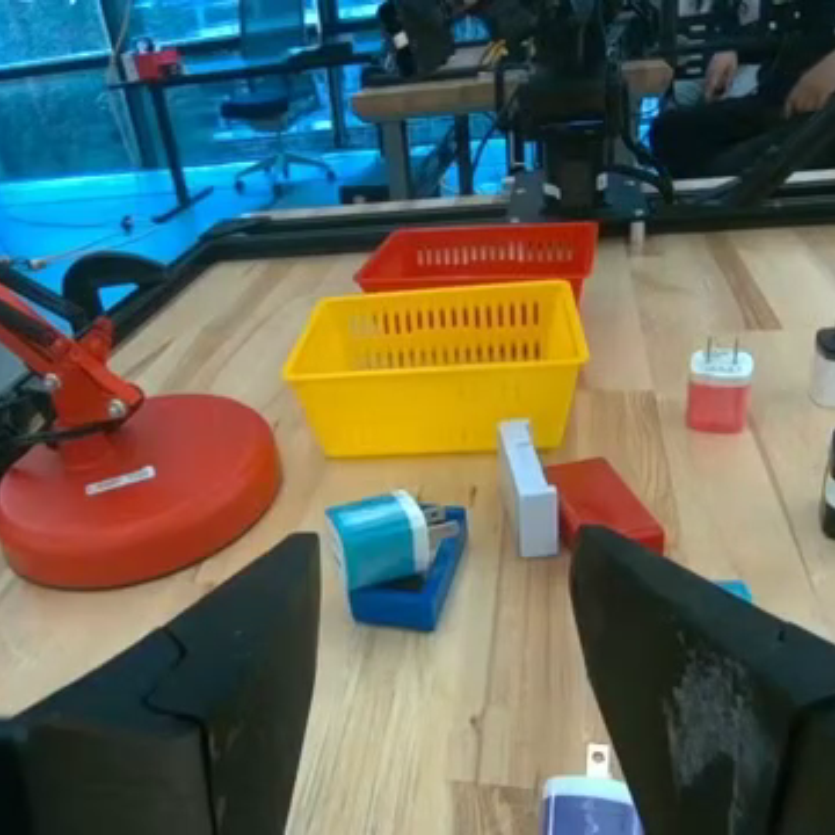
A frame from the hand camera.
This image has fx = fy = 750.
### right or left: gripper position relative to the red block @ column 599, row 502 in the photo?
left

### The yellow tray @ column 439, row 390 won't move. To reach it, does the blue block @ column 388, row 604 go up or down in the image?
up

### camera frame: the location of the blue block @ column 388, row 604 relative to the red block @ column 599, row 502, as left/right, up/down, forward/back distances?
left 9.2 cm, down 3.7 cm, back 3.3 cm

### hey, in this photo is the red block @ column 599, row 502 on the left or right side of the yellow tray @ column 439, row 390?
right

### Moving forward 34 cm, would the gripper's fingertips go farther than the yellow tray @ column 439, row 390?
yes

